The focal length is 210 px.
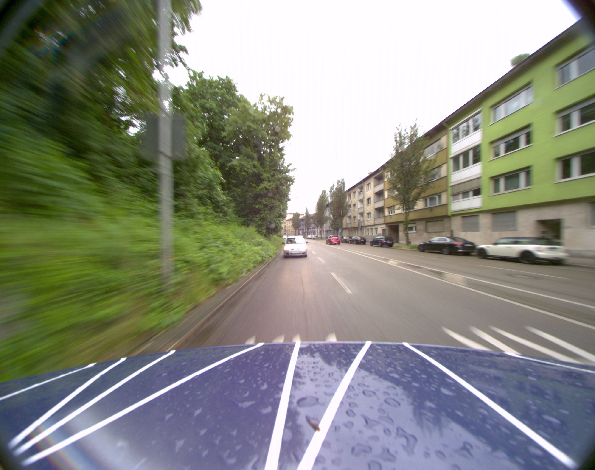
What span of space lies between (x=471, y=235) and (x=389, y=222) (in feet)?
48.4

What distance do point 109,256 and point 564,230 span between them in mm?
21231

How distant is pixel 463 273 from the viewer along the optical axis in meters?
8.55

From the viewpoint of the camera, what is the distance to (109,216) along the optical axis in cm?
512

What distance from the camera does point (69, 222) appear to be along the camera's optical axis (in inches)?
133

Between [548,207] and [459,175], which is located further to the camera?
[459,175]

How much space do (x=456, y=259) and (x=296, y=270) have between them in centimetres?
1117

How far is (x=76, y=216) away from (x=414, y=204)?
25031 mm

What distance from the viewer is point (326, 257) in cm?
1540

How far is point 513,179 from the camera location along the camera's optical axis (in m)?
15.7

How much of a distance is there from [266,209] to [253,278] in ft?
47.3

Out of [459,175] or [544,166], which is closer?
[544,166]

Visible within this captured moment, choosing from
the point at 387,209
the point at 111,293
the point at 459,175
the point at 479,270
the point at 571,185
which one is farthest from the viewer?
the point at 387,209

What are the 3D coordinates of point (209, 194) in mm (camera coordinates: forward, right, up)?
(14736, -6255, 3055)

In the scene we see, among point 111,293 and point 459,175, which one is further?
point 459,175

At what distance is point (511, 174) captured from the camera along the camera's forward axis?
15.4m

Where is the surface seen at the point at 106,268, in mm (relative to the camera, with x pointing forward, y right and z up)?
(3046, -2805, -448)

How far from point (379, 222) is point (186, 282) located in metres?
37.1

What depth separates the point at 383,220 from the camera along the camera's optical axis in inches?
1415

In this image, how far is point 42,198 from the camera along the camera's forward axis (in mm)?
3353

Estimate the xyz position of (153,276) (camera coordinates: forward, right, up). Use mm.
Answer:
(3810, -2649, -708)

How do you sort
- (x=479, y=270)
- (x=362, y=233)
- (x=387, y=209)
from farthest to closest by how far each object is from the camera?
(x=362, y=233) > (x=387, y=209) > (x=479, y=270)

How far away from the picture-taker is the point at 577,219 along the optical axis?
12.1 metres
